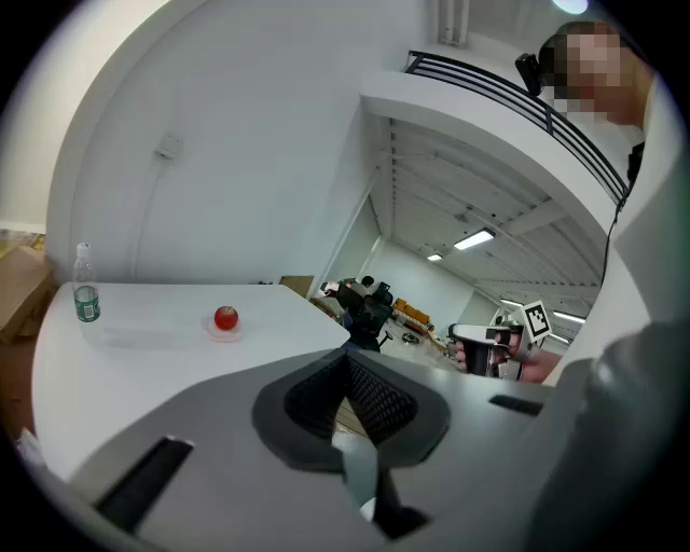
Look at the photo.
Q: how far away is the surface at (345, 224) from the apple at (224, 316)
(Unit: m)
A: Roughly 1.84 m.
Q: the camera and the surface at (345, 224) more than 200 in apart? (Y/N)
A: N.
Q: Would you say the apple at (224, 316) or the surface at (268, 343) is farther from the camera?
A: The surface at (268, 343) sits farther back.
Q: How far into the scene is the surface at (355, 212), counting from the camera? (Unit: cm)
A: 205 cm.
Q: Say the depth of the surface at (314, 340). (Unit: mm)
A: Somewhere near 669 mm.
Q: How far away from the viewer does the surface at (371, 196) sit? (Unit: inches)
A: Roughly 113 in.
